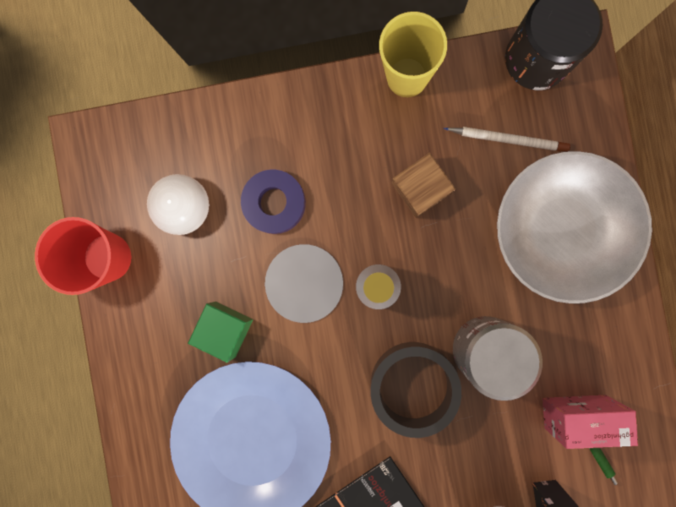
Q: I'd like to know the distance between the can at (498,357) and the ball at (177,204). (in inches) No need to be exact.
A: about 14 in
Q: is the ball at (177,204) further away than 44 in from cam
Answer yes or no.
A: no
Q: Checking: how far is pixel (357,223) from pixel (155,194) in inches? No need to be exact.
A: about 9 in
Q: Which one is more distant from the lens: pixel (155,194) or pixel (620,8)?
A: pixel (620,8)
